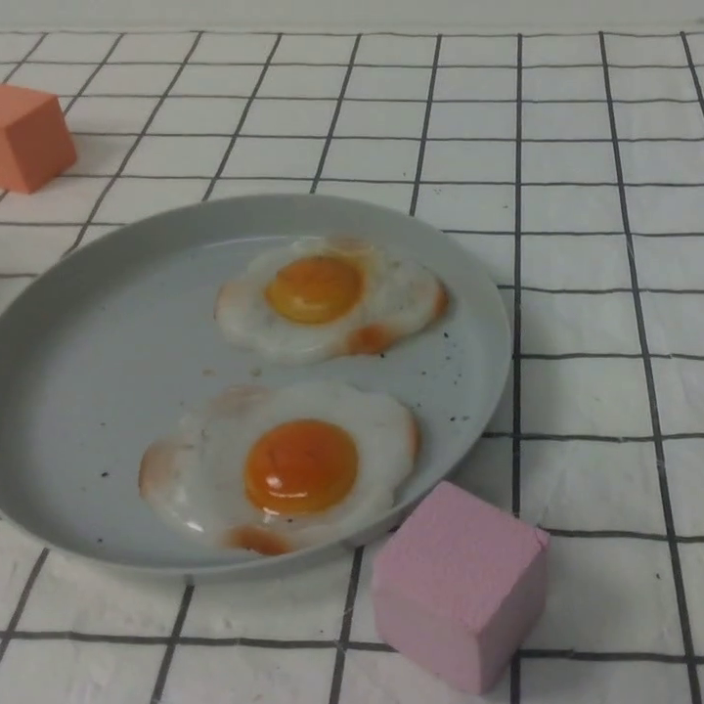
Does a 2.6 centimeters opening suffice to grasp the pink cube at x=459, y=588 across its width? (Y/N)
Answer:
N
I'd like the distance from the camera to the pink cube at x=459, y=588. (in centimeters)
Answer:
It's 22.1 centimeters away.
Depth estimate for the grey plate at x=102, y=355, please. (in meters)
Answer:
I'd say 0.331 meters.
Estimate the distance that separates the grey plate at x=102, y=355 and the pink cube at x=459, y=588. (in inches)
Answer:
Roughly 7.2 inches in a straight line.
